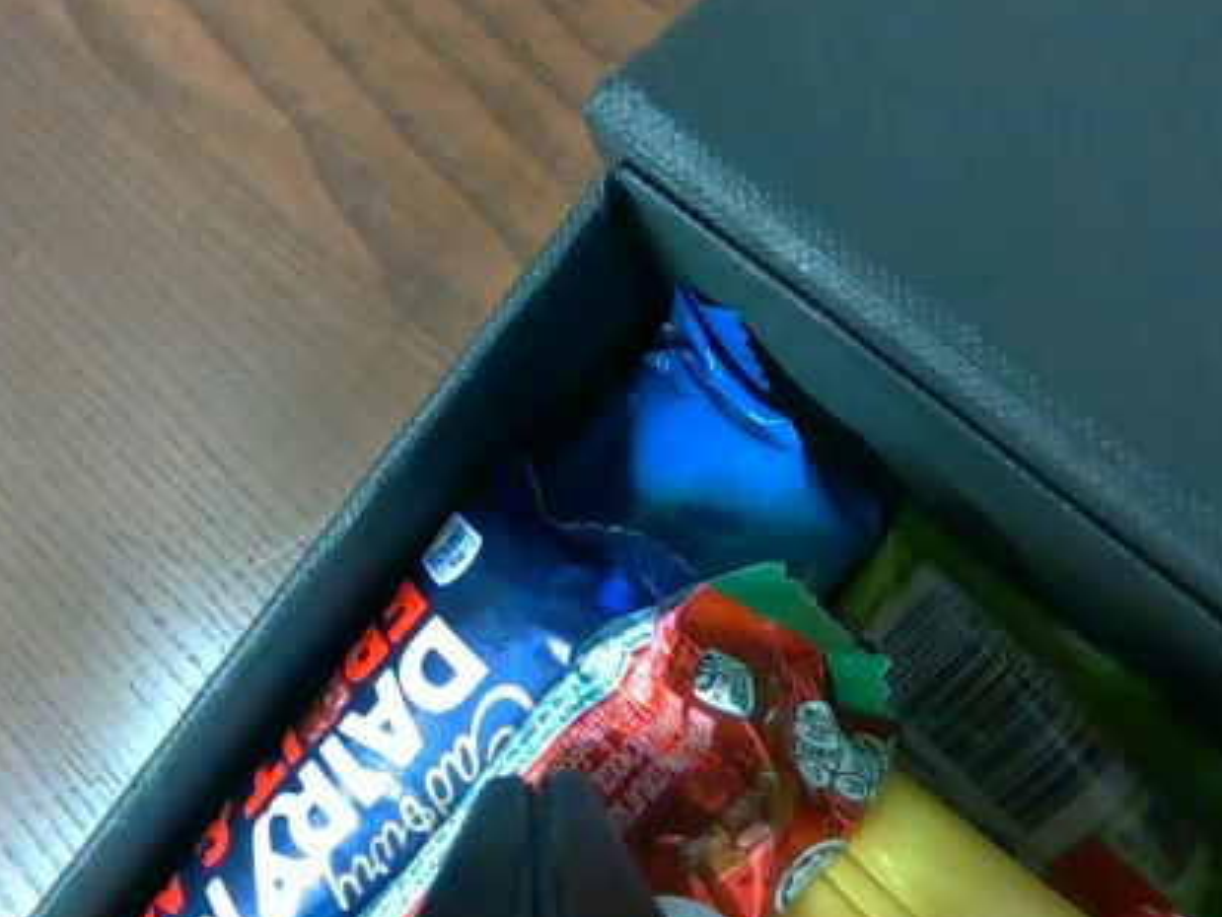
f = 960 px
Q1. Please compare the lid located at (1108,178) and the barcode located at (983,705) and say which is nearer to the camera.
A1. the lid

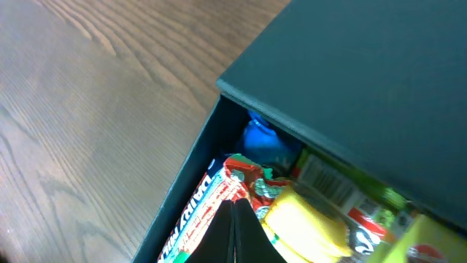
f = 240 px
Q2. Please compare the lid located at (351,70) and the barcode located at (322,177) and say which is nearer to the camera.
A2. the lid

